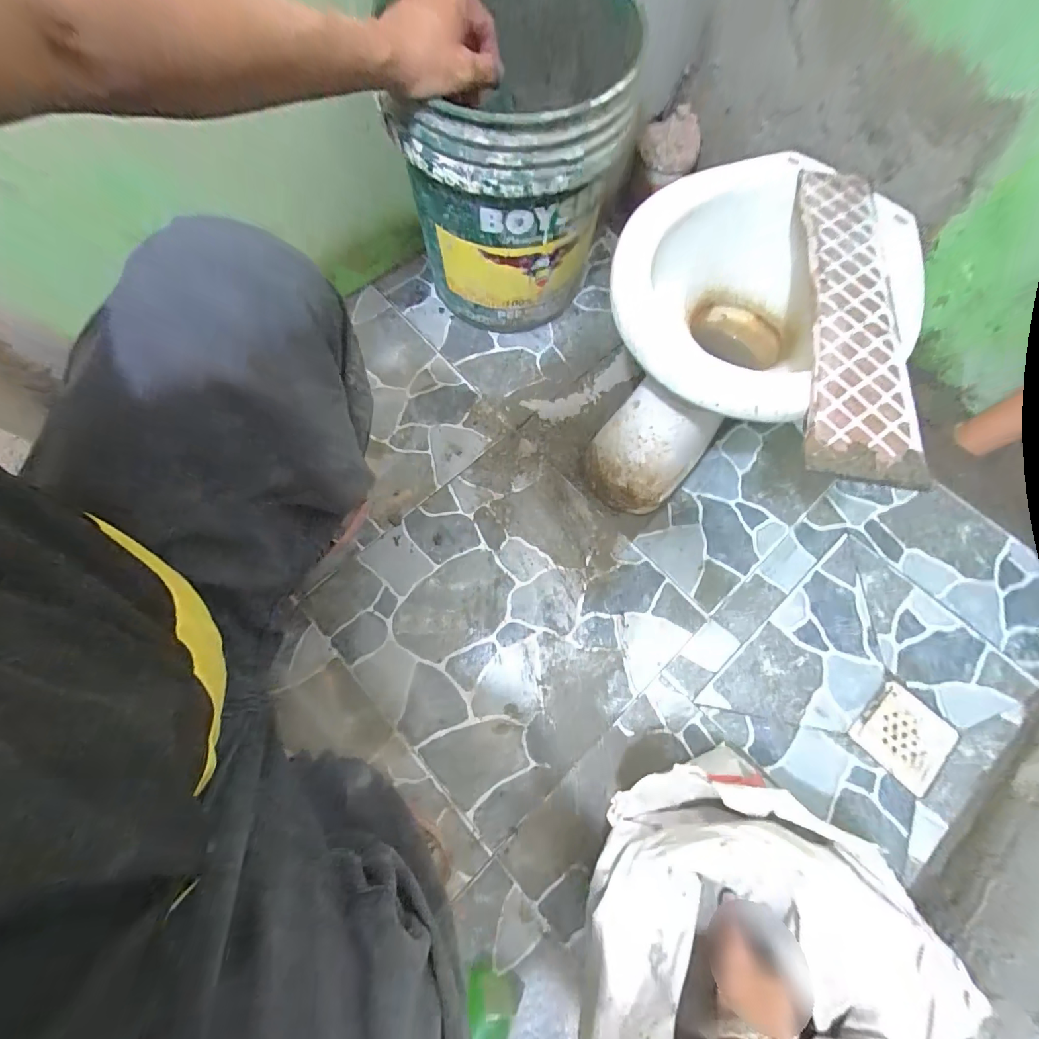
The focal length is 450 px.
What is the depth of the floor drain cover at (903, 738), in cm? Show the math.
Edges: (867, 709), (941, 770)
Real span ≈ 12.5 cm
Apparent span = √((941 − 867)² + (770 − 709)²) = 96 px
Depth = focal length × real span ÷ apparent span = 450 × 12.5 ÷ 96 = 58.6 cm
